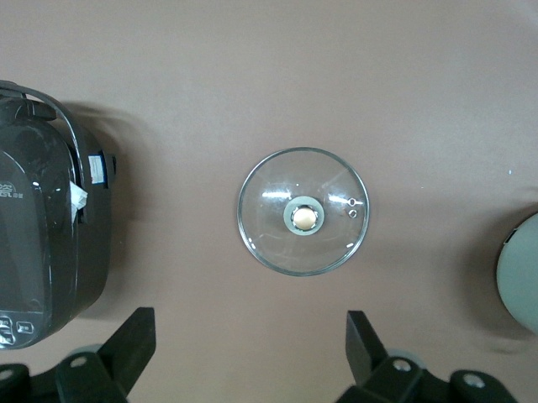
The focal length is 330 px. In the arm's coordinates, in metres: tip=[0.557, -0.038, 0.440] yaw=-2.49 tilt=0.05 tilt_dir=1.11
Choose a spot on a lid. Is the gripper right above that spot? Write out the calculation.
Lid: at (303, 209)
Going straight down, the gripper lands at: (276, 212)
Offset right in the image: about 0.047 m
Offset up in the image: about 0.012 m
Image right, in the arm's axes = (cos(yaw), sin(yaw)) = (cos(-2.49), sin(-2.49)) = (-0.795, -0.606)
Image up, in the arm's axes = (-sin(yaw), cos(yaw)) = (0.606, -0.795)
Move = offset right * image right + offset up * image up = 0.047 * (-0.795, -0.606) + 0.012 * (0.606, -0.795) = (-0.030, -0.038) m
Target = tip + move = (0.557, -0.038) + (-0.030, -0.038) = (0.527, -0.076) m
Distance to move = sqrt((-0.030)^2 + (-0.038)^2) = 0.048 m
Lined up (within 0.02 m)? 0.048 >= 0.02, so no
